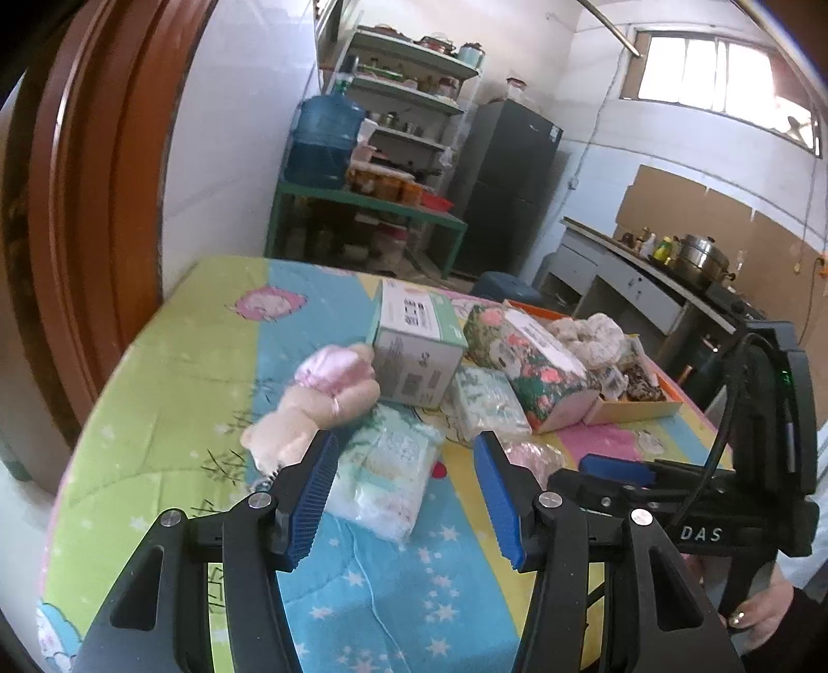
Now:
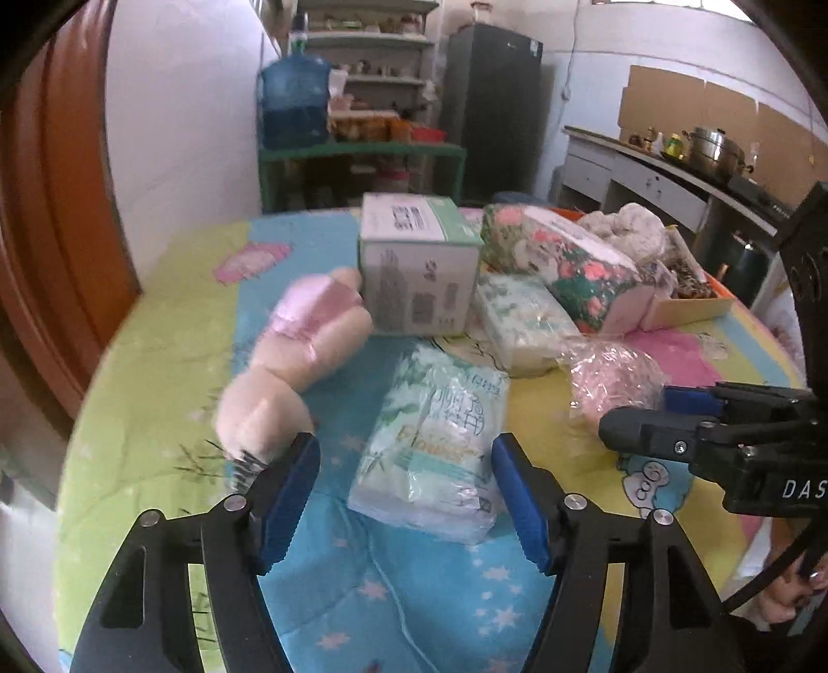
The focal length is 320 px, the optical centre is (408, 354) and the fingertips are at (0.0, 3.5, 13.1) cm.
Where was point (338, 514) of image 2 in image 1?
[333, 521]
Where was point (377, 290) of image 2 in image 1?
[381, 365]
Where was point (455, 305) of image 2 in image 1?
[436, 386]
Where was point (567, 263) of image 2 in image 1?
[529, 366]
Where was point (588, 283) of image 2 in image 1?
[541, 384]
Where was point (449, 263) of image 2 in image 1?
[439, 356]
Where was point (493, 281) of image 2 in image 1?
[469, 371]
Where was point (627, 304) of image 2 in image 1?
[572, 404]
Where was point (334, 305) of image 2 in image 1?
[356, 374]
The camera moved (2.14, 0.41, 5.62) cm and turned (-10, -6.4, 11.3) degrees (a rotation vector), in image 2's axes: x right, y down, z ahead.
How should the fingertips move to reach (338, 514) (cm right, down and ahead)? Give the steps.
Match in image 1: (333, 521)
Lens distortion: noticeable, but triangulation still works here
Without the rotation = (333, 521) rotated by (10, 6.4, -11.3) degrees = (400, 461)
Disparity in x = 400 − 338 = 62 px
Pixels from centre = 400 − 408 = -8 px
Depth = (focal length × move right − pixels from centre × move ahead) / disparity = (320 × 2.14 − (-8) × 5.62) / 62 = (684.8 − (-44.96)) / 62 = 729.76 / 62 = 11.8 cm
Right of the camera ≈ -2.9 cm
Down from the camera ≈ 6.6 cm
Offset = (right, down, depth) − fingertips = (-2.9, 6.6, 11.8) − (0.0, 3.5, 13.1) = (-2.9, 3.1, -1.3) cm
Between the fingers? no
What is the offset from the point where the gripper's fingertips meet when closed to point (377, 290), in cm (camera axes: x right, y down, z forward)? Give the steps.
Match in image 1: (381, 365)
Lens distortion: small
Without the rotation = (381, 365) rotated by (10, 6.4, -11.3) degrees = (414, 311)
Disparity in x = 414 − 377 = 37 px
Pixels from centre = 414 − 408 = 6 px
Depth = (focal length × move right − pixels from centre × move ahead) / disparity = (320 × 2.14 − 6 × 5.62) / 37 = (684.8 − 33.72) / 37 = 651.08 / 37 = 17.6 cm
Right of the camera = (x − centre x) × depth / focal length = (377 − 408) × 17.6 / 320 = -1.7 cm
Down from the camera = (y − centre y) × depth / focal length = (290 − 354) × 17.6 / 320 = -3.5 cm
Offset = (right, down, depth) − fingertips = (-1.7, -3.5, 17.6) − (0.0, 3.5, 13.1) = (-1.7, -7.0, 4.5) cm
Between the fingers? no
